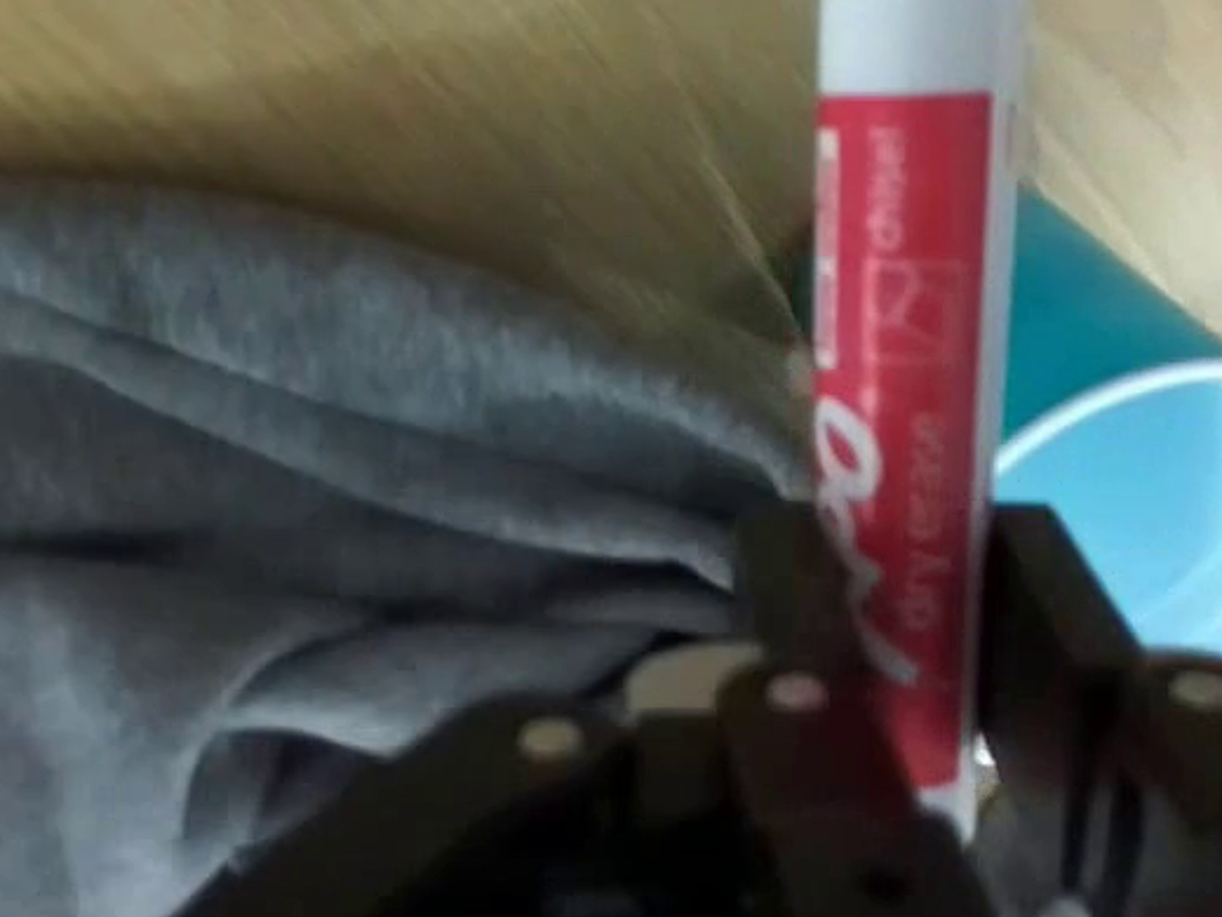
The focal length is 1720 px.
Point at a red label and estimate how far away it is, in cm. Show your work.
Position in the image: (905, 146)
Endpoints: (813, 435), (977, 441)
Size in the image = √((977 - 813)² + (441 - 435)²) = 164 px
True size ≈ 1.5 cm
Distance = focal length · true size / size in the image = 1720 · 1.5 / 164 = 15.7 cm
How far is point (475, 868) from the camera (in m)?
0.107
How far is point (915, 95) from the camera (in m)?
0.143
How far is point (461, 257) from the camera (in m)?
0.374
